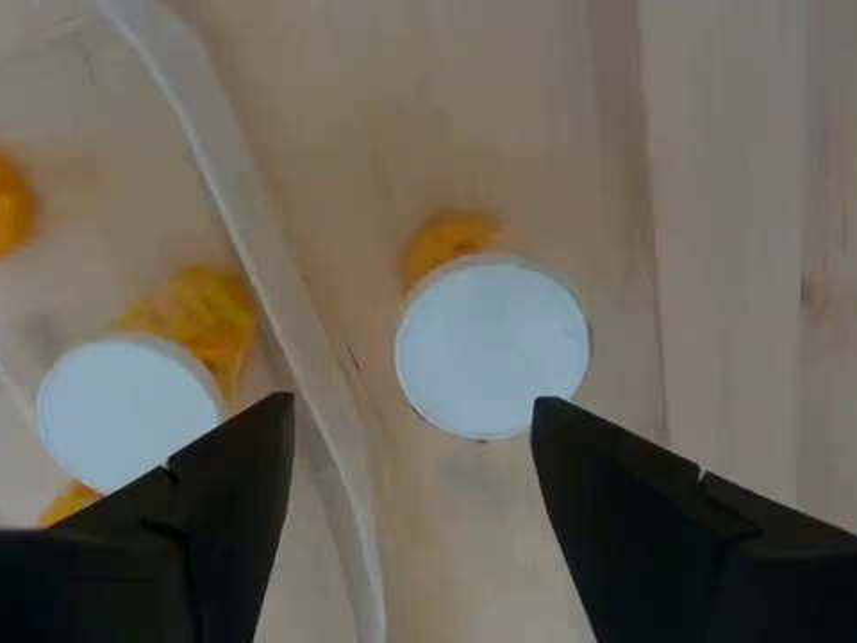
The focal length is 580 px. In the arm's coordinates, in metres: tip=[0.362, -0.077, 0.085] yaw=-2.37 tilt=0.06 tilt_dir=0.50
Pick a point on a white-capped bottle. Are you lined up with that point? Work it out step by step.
White-capped bottle: at (491, 345)
Going straight down, the gripper lands at: (423, 369)
Error right in the picture: about 0.015 m
Error up in the picture: about 0.006 m
Picture right, in the arm's axes = (cos(yaw), sin(yaw)) = (cos(-2.37), sin(-2.37)) = (-0.717, -0.697)
Picture up, in the arm's axes = (-sin(yaw), cos(yaw)) = (0.697, -0.717)
Move = error right * picture right + error up * picture up = 0.015 * (-0.717, -0.697) + 0.006 * (0.697, -0.717) = (-0.007, -0.015) m
New position = tip + move = (0.362, -0.077) + (-0.007, -0.015) = (0.355, -0.092) m
Distance to move = sqrt((-0.007)^2 + (-0.015)^2) = 0.017 m
Lined up (within 0.02 m)? 0.017 < 0.02, so yes
